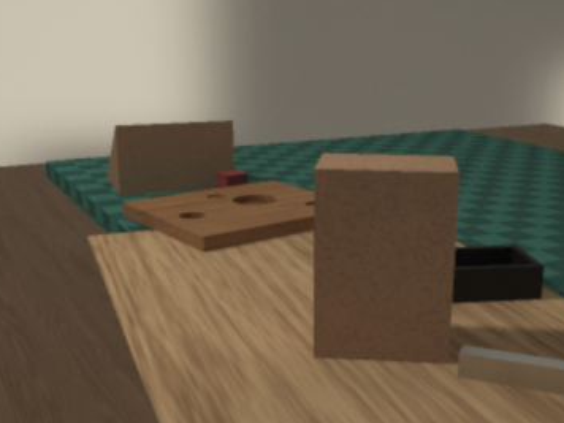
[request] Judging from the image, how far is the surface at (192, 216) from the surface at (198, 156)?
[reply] 0.188 meters
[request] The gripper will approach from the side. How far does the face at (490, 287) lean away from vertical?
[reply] 0 degrees
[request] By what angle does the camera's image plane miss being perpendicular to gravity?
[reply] 76 degrees
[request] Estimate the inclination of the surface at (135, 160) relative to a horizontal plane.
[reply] 90 degrees
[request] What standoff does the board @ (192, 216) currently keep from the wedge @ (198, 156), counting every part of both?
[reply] 0.061 meters
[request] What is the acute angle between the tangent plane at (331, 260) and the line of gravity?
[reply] 0 degrees
